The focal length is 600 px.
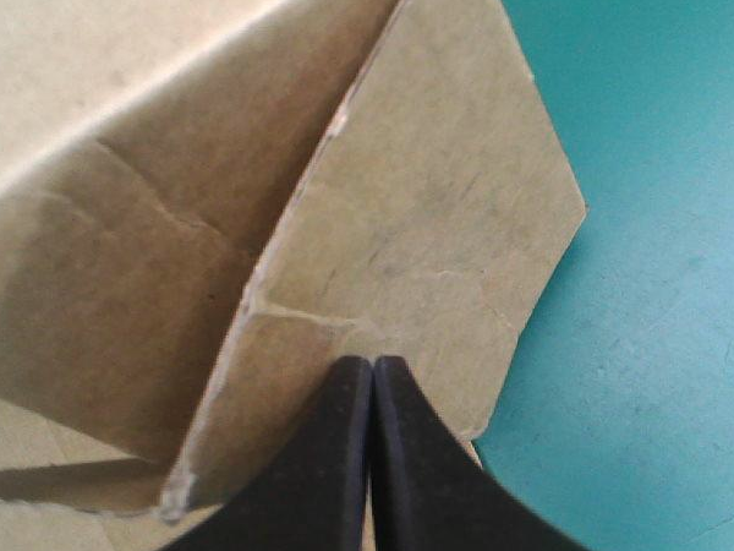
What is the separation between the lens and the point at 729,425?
24.2cm

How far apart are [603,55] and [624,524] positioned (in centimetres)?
21.6

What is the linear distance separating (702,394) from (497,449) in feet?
0.282

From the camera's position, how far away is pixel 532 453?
10.47 inches

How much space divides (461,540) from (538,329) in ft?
0.736

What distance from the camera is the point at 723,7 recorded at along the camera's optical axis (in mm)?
285

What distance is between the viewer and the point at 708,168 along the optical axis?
0.883ft

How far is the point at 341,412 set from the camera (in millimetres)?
96

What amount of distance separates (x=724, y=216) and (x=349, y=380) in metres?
0.225

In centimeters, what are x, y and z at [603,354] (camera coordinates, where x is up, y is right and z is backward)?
(-3.4, 10.2, -26.6)

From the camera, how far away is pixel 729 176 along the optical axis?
10.44 inches

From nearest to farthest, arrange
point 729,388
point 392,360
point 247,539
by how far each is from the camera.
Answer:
point 247,539 < point 392,360 < point 729,388

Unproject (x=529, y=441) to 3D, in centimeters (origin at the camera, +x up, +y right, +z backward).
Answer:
(-7.2, 7.0, -26.8)

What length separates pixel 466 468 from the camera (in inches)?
3.22

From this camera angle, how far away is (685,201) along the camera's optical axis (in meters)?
0.269

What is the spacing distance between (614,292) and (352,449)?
21.6cm

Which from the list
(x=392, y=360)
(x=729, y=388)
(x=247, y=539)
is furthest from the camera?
(x=729, y=388)

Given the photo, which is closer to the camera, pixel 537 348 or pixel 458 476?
pixel 458 476

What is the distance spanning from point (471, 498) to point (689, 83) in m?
0.276

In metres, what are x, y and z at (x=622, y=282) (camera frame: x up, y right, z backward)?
(-0.003, 0.113, -0.270)

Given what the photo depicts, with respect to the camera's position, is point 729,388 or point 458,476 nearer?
point 458,476

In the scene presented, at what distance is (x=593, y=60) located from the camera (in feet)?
0.992

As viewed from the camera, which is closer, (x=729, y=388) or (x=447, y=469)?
(x=447, y=469)
